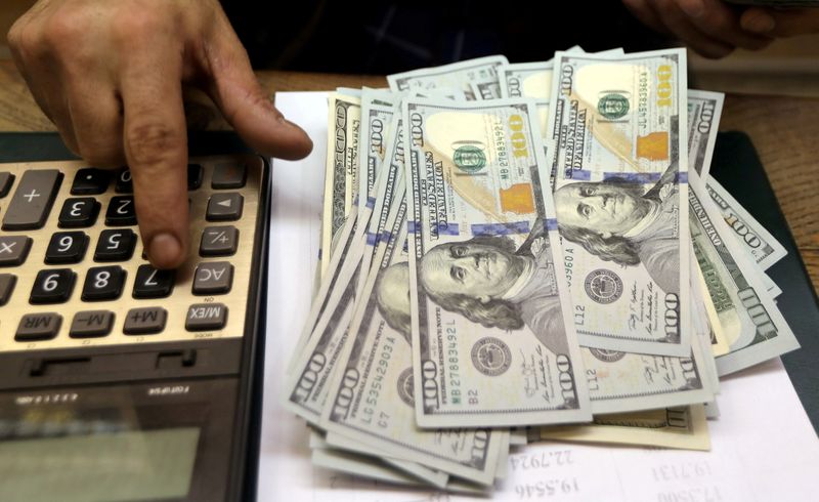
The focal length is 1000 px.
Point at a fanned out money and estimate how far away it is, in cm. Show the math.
Location: (524, 268)
Endpoints: (291, 371), (721, 186)
Size in the image = sqrt((721 - 291)**2 + (371 - 186)**2) = 468 px
Physical size ~ 20.1 cm
Depth = focal length * physical size / size in the image = 1000 * 20.1 / 468 = 42.9 cm
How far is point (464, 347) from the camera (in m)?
0.405
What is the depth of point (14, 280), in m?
0.407
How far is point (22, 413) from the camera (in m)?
0.373
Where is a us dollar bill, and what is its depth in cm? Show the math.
Location: (485, 270)
Endpoints: (464, 105), (507, 424)
Size in the image = sqrt((507 - 464)**2 + (424 - 105)**2) = 322 px
Physical size ~ 13.7 cm
Depth = focal length * physical size / size in the image = 1000 * 13.7 / 322 = 42.5 cm
